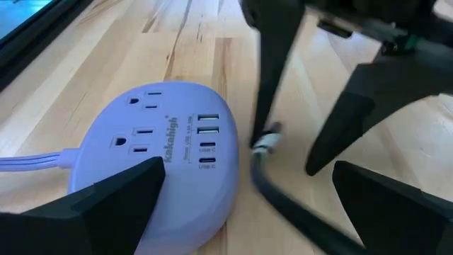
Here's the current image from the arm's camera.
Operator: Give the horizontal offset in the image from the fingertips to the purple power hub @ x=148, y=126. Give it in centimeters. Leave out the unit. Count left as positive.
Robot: +5.9
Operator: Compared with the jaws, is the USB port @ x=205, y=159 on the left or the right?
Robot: left
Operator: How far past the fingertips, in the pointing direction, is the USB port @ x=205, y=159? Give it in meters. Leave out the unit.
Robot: 0.017
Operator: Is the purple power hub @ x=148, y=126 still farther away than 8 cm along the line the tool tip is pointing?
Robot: no
